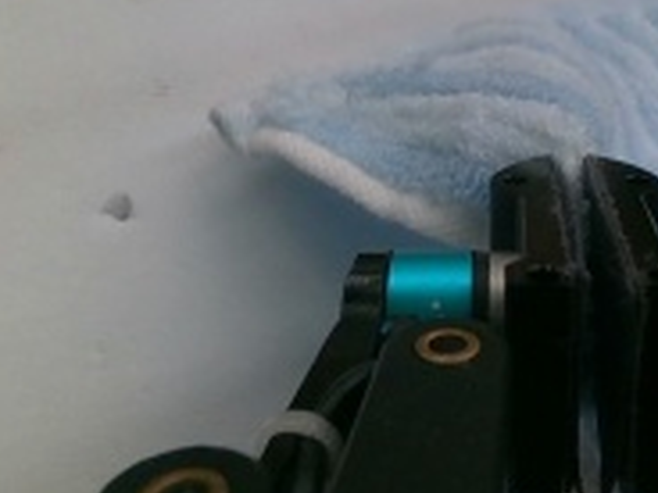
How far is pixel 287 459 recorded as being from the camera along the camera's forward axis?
0.068 m

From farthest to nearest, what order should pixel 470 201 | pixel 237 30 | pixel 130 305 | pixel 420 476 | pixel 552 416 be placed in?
pixel 237 30 > pixel 130 305 > pixel 470 201 > pixel 552 416 > pixel 420 476

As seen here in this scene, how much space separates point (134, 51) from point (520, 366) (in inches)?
5.39

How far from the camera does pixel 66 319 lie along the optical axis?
0.147 meters

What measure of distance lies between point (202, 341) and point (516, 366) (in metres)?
0.078

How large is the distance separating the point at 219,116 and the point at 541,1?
104 millimetres

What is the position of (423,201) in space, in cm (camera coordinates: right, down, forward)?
(1.6, -0.7, 12.6)

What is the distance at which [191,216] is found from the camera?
0.162 metres

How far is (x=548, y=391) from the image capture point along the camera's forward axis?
80mm

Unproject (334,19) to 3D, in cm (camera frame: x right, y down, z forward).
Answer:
(0.2, -5.9, 20.1)

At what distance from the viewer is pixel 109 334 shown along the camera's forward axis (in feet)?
0.479

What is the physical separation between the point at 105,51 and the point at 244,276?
68 mm

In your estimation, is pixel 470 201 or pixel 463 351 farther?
pixel 470 201

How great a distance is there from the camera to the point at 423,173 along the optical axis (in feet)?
0.419

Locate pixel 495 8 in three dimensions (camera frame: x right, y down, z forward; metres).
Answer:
(0.046, -0.067, 0.211)

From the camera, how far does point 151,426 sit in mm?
137

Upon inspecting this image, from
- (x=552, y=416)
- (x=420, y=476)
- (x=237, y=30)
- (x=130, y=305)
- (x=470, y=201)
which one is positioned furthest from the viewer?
(x=237, y=30)

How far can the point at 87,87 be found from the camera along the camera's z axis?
17.9 cm

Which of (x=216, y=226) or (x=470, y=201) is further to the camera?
(x=216, y=226)

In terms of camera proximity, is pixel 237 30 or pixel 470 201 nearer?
pixel 470 201

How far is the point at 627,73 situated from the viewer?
0.190 metres
